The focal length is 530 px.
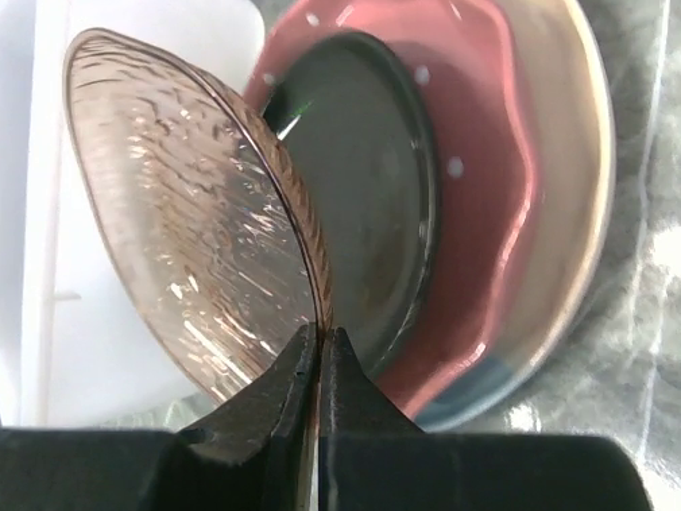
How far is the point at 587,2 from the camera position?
0.573 feet

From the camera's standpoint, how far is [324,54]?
227mm

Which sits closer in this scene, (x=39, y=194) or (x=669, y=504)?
(x=669, y=504)

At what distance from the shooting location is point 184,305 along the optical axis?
0.198 metres

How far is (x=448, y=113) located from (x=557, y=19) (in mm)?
45

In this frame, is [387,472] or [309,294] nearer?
[387,472]

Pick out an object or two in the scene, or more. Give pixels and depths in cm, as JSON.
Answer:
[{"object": "orange plate", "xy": [182, 209], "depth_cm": 17.8}, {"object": "dark brown pink-rimmed plate", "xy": [366, 181], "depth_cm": 21.4}, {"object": "pale plate", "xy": [580, 181], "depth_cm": 16.1}]

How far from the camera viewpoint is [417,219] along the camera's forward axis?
0.182 metres

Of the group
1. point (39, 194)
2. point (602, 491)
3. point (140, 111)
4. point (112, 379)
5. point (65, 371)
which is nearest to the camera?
point (602, 491)

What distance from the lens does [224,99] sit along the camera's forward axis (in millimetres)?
136

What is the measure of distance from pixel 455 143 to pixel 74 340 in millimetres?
205

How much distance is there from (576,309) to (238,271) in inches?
4.20

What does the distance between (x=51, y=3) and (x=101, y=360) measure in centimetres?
17.1

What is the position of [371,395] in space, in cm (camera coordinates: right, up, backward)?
(0.5, -2.4, -9.2)

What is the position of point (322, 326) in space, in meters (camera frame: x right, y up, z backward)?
(-0.005, -0.019, -0.137)

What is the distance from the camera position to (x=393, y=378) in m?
0.196

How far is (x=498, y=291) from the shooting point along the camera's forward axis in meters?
0.160

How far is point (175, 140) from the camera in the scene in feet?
0.536
